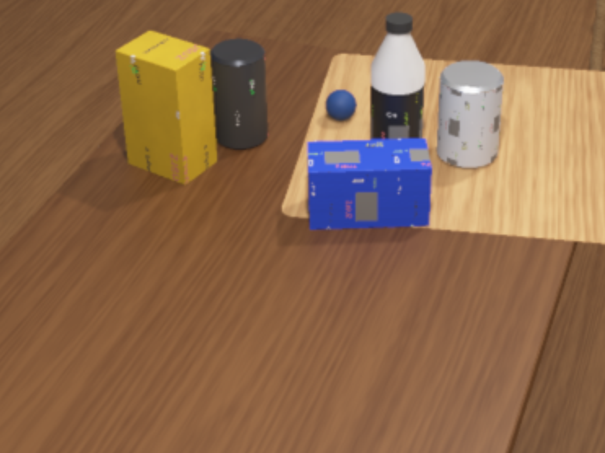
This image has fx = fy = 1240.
Estimate how far from the lens the bottle located at (x=397, y=83) is. Give it in feet. Roughly is fine.
5
Distance from camera to the box located at (x=167, y=106): does it exceed 10ft?
no
In this picture, how far from the camera is the can located at (x=238, y=93) (feet)? Roughly is fine.
5
Tell me the distance from the viewpoint to the spot at (x=176, y=134). Give it in feet. Roughly is fine.
5
